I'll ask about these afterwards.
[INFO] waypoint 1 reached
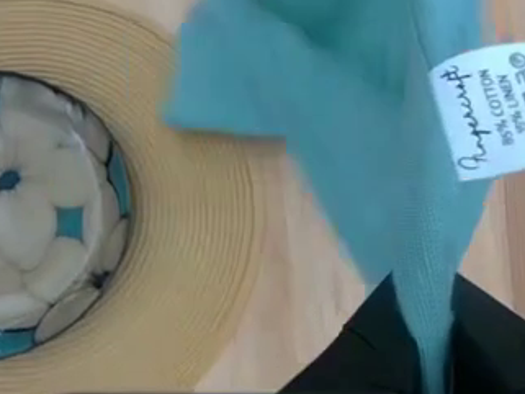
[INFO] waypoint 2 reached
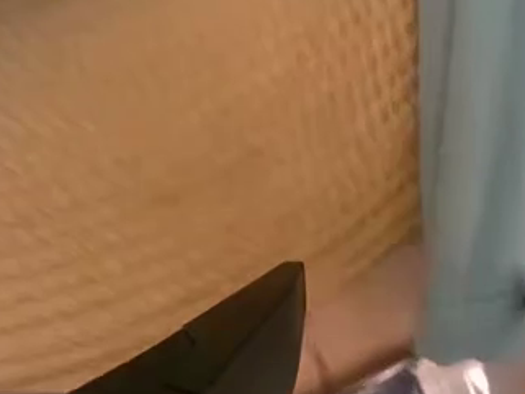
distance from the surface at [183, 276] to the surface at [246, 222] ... 1.8 centimeters
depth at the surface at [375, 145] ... 12.2 centimeters
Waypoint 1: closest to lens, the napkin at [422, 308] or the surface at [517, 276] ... the napkin at [422, 308]
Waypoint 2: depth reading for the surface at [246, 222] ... 12.3 centimeters
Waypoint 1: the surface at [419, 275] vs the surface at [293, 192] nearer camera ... the surface at [419, 275]
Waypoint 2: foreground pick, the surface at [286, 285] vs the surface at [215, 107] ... the surface at [286, 285]
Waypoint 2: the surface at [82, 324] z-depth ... 12.4 centimeters
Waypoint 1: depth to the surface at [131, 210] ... 43.6 centimeters
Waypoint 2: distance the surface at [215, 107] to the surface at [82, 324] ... 5.5 centimeters
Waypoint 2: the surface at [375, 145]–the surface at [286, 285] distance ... 4.6 centimeters
